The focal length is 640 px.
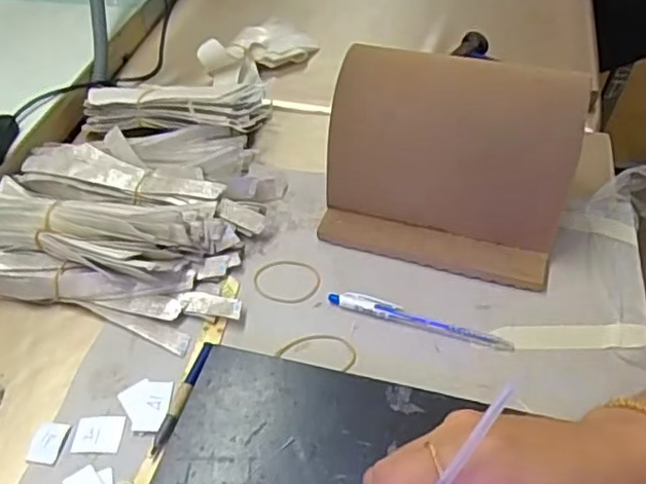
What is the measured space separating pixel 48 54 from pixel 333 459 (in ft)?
1.844

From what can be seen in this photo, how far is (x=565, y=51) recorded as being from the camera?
1.158m

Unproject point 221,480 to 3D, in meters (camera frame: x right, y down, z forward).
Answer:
(-0.061, 0.144, 0.388)

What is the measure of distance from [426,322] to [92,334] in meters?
0.255

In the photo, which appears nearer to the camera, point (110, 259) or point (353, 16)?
point (110, 259)

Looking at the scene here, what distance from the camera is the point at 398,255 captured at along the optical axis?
530mm

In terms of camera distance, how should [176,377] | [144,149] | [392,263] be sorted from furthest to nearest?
[144,149] → [392,263] → [176,377]

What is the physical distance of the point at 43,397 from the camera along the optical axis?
45.9 cm

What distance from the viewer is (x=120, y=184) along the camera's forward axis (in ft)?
1.823

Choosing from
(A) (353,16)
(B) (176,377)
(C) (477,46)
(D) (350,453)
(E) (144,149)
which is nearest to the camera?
(D) (350,453)

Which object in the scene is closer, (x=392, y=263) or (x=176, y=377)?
(x=176, y=377)

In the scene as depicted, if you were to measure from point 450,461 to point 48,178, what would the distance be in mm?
453

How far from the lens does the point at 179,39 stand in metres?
0.822

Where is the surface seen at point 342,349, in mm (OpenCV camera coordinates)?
(14, 79, 474)

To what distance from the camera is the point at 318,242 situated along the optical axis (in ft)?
1.784

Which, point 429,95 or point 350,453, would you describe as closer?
point 350,453

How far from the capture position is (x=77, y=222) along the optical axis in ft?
1.689

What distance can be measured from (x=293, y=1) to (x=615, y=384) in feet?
1.959

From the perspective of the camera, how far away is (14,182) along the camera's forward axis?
0.577 m

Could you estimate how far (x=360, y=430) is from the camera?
1.332ft

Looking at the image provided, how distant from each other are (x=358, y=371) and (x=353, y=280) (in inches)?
3.14

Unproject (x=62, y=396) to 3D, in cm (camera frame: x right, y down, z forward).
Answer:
(-18.8, 11.1, 45.9)

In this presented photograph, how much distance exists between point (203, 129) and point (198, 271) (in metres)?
0.161
